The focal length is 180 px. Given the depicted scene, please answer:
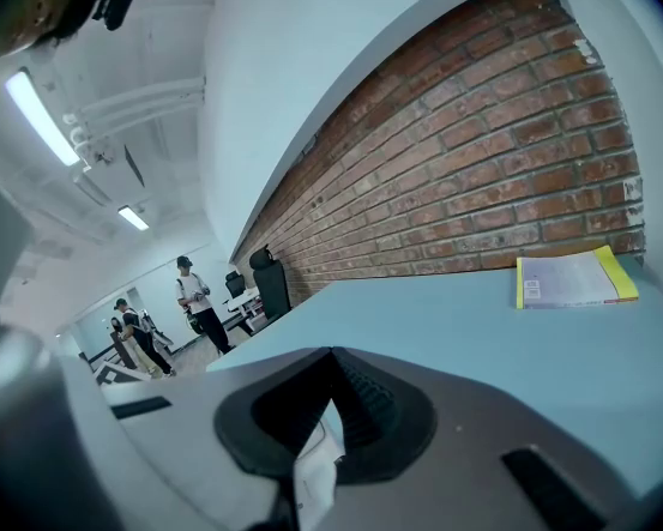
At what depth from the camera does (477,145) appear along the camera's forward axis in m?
0.32

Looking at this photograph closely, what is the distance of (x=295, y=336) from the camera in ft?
2.10

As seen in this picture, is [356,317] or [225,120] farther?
[225,120]

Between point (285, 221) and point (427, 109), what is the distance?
41.36 inches

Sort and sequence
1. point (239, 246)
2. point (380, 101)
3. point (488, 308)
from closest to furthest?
point (488, 308) < point (380, 101) < point (239, 246)

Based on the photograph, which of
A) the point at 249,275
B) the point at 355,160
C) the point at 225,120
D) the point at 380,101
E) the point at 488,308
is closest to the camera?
the point at 488,308

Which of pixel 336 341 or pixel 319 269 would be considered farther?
pixel 319 269

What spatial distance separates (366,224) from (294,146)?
0.45 metres

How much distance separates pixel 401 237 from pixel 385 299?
8.94 inches

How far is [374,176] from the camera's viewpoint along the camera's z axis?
0.59 metres

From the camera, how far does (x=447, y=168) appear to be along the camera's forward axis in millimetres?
405

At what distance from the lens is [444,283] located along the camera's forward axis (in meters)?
0.50

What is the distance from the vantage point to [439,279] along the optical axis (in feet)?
1.75

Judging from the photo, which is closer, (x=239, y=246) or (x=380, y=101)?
(x=380, y=101)

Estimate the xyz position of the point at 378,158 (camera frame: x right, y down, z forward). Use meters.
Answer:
(0.156, -0.359, 0.543)

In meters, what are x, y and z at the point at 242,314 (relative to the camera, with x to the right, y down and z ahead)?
(-0.956, 0.533, 1.818)

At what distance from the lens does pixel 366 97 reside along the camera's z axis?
1.482 ft

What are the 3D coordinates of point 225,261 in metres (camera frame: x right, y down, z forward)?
(-2.670, -0.081, 4.228)

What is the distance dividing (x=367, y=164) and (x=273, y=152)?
446 mm

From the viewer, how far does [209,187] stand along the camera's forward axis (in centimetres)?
233.4

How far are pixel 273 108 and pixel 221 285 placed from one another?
4516mm

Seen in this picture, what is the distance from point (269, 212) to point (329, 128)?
3.013ft

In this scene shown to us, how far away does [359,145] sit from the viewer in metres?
0.57
